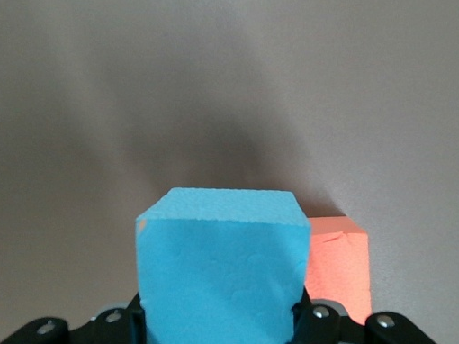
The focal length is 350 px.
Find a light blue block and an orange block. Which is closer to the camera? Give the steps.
Light blue block: pixel (222, 252), depth ~ 11.1 cm
Orange block: pixel (338, 263), depth ~ 20.0 cm
Compare the depths: 11.1 < 20.0
Closer: light blue block
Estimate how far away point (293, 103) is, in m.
0.264
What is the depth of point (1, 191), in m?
0.282
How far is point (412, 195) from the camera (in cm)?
25.3
